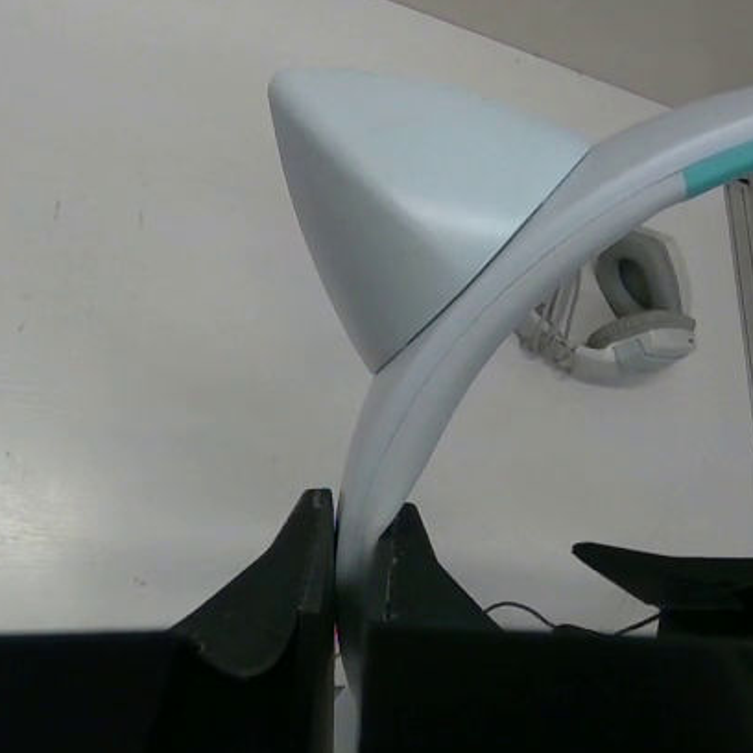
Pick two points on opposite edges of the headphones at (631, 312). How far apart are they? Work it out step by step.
True size ≈ 16.0 cm
Edge pixels: (552, 365), (680, 280)
Apparent size = √((680 - 552)² + (365 - 280)²) = 154 px
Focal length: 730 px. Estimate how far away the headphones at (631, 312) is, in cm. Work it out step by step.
Distance from the camera = focal length · true size / apparent size = 730 · 16.0 / 154 = 75.8 cm
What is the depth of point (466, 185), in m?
0.098
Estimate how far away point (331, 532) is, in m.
0.117
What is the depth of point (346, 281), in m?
0.109
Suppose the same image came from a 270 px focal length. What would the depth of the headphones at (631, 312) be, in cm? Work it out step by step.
Distance from the camera = focal length · true size / apparent size = 270 · 16.0 / 154 = 28.1 cm
